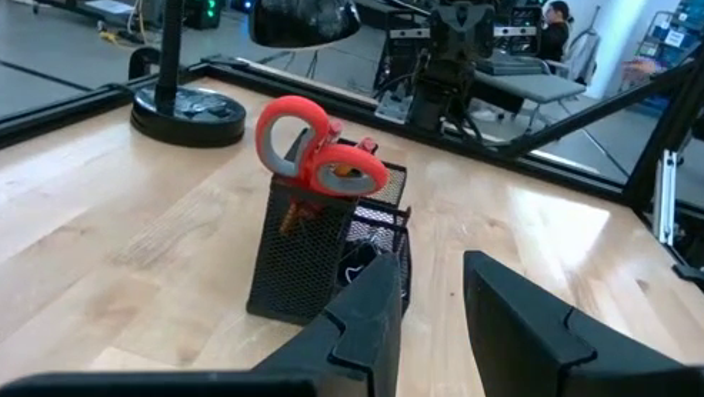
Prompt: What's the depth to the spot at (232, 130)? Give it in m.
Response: 0.550 metres

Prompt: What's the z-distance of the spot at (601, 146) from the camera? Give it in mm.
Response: 4405 millimetres

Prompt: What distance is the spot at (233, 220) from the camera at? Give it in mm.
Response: 417 millimetres

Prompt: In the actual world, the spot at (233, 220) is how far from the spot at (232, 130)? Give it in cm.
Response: 17.0 centimetres

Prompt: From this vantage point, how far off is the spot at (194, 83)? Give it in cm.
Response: 73.0 centimetres

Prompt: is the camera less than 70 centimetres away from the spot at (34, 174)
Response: yes

